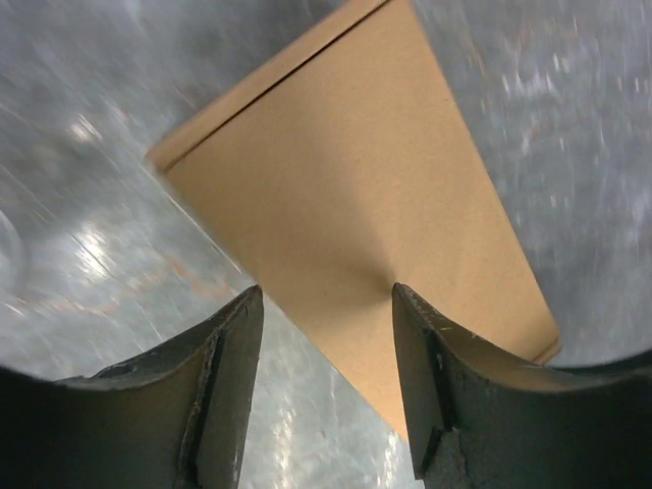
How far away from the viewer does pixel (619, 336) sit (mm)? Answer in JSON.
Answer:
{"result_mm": 295}
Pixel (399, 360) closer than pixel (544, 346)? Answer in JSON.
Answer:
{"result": true}
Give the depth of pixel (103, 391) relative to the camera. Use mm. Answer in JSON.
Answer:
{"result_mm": 46}
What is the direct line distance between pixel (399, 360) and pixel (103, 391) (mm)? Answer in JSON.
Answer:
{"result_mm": 100}
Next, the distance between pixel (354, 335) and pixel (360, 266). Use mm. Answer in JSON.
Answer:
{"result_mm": 29}
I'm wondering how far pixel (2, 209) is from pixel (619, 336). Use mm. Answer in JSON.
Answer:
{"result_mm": 378}
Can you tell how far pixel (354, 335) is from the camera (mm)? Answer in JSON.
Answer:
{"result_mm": 159}
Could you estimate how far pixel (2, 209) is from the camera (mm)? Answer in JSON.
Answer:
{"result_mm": 148}
